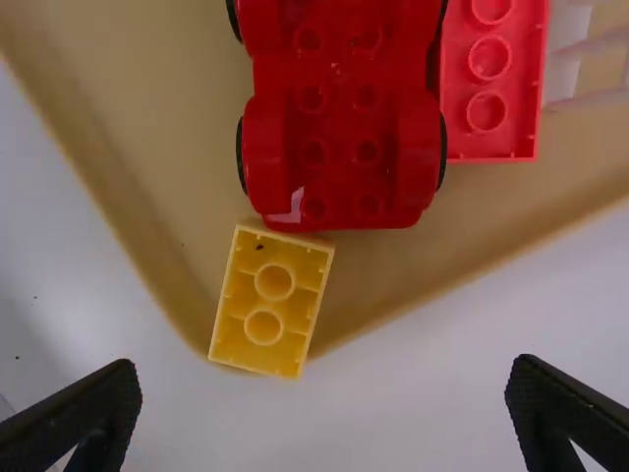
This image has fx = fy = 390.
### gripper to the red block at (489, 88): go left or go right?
right

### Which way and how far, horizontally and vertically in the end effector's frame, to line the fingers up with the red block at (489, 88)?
0.050 meters right / 0.063 meters up

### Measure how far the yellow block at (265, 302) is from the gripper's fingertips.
0.043 meters

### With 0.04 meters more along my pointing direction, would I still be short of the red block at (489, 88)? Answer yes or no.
yes

